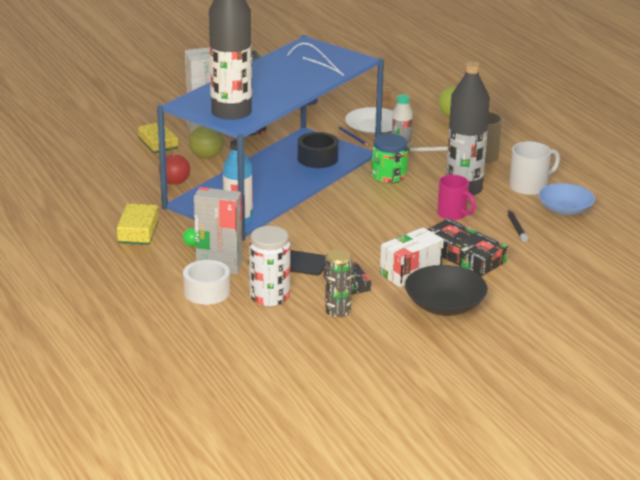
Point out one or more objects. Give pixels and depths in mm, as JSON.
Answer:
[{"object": "can", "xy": [338, 283], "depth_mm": 2889}, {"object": "jar", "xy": [269, 266], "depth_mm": 2913}]

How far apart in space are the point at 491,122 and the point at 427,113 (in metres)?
0.262

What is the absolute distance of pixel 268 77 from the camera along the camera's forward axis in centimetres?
332.7

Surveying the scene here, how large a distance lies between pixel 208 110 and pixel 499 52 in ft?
4.035

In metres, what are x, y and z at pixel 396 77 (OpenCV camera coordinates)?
(0.207, -0.439, 3.959)

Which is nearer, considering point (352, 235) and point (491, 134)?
point (352, 235)

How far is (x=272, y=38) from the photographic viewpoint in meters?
4.183

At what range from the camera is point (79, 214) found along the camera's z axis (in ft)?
10.776

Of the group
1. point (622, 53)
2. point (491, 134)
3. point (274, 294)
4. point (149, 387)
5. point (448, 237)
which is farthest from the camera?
point (622, 53)

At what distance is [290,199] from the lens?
333.8 cm

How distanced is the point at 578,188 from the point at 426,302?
0.591 m

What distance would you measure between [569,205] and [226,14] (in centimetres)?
91.5

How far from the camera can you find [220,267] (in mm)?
3014

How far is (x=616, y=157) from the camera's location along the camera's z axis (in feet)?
11.698

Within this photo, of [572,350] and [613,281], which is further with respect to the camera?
[613,281]

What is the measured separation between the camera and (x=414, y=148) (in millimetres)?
3573

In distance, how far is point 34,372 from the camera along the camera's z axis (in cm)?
275.9

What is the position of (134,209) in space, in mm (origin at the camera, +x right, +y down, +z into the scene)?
(-408, -67, 3224)
